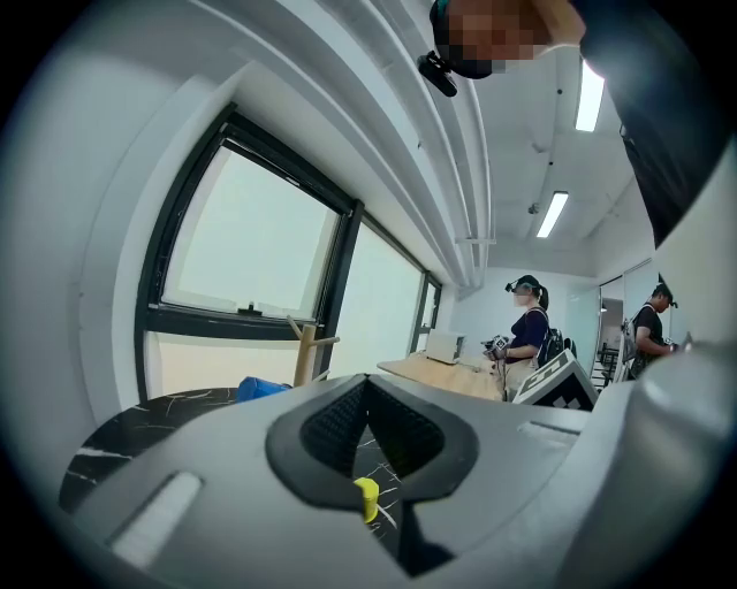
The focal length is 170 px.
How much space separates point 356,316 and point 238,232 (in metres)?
0.971

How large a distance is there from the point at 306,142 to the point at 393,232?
103.8cm

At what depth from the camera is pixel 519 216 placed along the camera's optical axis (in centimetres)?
263.4

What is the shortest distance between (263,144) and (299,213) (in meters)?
0.402

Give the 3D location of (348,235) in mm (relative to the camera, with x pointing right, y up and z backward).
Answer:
(-127, 350, -1072)

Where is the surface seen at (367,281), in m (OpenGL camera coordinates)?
(-0.003, 0.073, -1.428)

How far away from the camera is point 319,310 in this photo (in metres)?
1.019

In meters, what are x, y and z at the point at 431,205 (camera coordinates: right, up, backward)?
(0.532, 0.718, -1.337)

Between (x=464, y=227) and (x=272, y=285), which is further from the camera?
(x=464, y=227)

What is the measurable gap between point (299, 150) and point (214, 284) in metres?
0.773

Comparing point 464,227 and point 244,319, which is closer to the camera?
point 244,319

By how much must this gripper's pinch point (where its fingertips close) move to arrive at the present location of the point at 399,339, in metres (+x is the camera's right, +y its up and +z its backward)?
(0.373, -0.568, -1.978)

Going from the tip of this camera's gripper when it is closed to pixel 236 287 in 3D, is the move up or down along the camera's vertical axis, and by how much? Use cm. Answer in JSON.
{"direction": "up", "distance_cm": 6.7}

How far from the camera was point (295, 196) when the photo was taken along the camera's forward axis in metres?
0.841

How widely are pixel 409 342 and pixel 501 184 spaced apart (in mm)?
2906

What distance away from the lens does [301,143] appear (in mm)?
666

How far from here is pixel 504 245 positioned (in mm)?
3399

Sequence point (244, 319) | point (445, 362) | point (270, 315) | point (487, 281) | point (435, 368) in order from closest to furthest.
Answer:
point (244, 319), point (270, 315), point (435, 368), point (445, 362), point (487, 281)

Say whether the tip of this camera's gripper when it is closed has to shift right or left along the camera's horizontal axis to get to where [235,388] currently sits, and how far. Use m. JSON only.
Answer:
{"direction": "left", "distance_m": 0.481}

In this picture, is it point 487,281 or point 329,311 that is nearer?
point 329,311

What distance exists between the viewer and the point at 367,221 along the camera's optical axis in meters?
1.300

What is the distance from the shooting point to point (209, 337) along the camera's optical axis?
21.45 inches

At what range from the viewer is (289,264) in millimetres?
892

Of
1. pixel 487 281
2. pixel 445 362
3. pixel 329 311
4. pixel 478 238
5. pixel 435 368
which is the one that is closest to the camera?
pixel 329 311

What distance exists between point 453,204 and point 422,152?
22.44 inches

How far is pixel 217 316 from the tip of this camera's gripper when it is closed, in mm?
781

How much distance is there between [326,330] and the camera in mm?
1014
